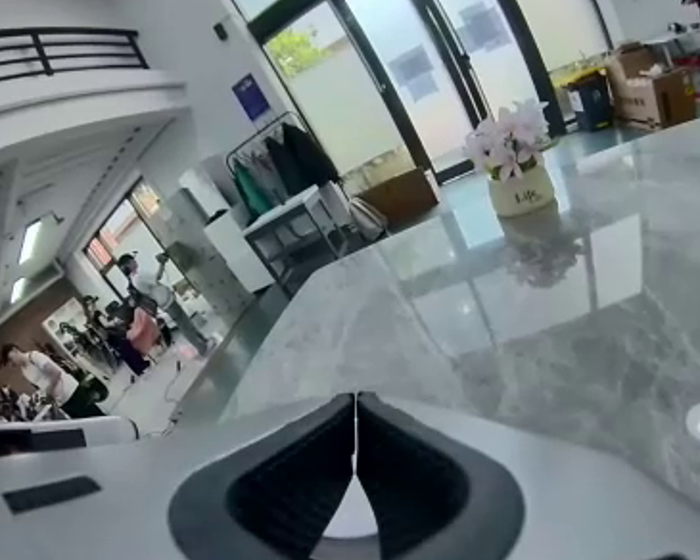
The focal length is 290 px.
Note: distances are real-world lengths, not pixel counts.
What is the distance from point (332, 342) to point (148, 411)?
352.0cm

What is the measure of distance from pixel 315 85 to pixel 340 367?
3.31 meters

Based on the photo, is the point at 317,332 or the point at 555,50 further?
the point at 555,50

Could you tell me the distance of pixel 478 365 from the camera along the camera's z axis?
29.8 centimetres

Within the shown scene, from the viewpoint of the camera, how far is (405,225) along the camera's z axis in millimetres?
2670

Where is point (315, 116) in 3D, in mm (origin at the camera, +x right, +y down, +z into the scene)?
(-407, -1858, 2967)

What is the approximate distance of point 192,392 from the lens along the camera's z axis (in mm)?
2577

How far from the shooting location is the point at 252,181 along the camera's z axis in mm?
2922

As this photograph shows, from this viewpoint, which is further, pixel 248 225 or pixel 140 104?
pixel 248 225

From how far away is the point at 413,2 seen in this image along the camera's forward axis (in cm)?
213.3

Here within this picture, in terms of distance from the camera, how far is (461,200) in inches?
98.86

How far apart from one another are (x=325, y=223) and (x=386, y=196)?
30.45 inches

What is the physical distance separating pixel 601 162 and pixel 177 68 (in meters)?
3.94

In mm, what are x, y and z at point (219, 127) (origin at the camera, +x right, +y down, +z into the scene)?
(-1504, -1707, 2869)

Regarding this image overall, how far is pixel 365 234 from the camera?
9.040ft

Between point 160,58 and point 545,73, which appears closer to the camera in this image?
point 545,73

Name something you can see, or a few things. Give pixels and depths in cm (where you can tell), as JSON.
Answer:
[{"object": "tabletop", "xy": [666, 330]}, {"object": "flower pot", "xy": [522, 196], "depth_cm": 44.9}]

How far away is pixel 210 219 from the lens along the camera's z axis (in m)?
3.19
